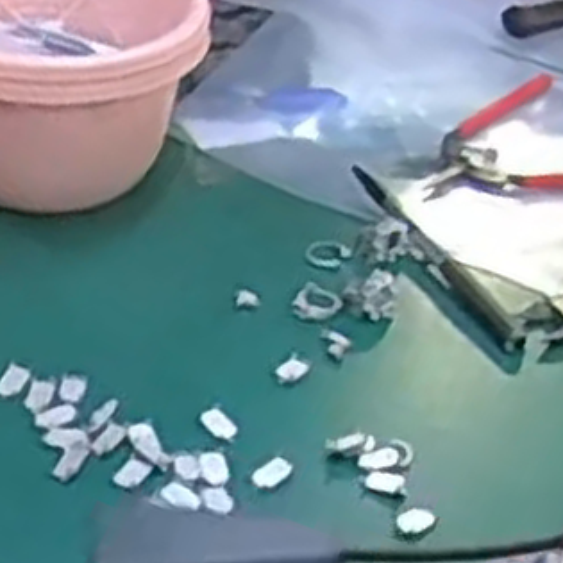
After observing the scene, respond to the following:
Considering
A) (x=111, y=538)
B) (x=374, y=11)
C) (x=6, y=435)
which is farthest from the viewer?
(x=374, y=11)

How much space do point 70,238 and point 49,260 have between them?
0.083ft

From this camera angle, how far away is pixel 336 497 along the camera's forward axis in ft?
1.748

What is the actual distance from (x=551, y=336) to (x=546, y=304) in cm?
2.5

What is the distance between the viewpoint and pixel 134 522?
376 mm

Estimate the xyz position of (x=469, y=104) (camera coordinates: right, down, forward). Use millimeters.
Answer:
(113, -107, 805)

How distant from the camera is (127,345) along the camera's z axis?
0.591 metres

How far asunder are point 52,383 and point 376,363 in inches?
5.59

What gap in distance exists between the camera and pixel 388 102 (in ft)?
2.592

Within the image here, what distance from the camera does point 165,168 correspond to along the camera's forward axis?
28.30 inches

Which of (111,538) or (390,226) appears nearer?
(111,538)

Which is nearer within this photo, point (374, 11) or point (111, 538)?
point (111, 538)

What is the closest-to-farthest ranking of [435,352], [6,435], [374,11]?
[6,435] → [435,352] → [374,11]

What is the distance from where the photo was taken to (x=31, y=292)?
1.997ft

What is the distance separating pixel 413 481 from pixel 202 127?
29.7 cm

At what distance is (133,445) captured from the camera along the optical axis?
54.4 centimetres

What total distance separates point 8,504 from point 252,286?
17.6 centimetres

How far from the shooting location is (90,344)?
0.587 m

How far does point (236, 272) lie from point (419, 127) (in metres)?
0.188

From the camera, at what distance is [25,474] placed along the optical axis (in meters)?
0.528

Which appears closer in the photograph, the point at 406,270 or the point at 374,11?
the point at 406,270

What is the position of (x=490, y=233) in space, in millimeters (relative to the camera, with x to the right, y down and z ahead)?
(112, -26, 712)

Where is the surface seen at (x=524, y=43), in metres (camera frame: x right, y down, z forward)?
(0.156, -0.153, 0.856)
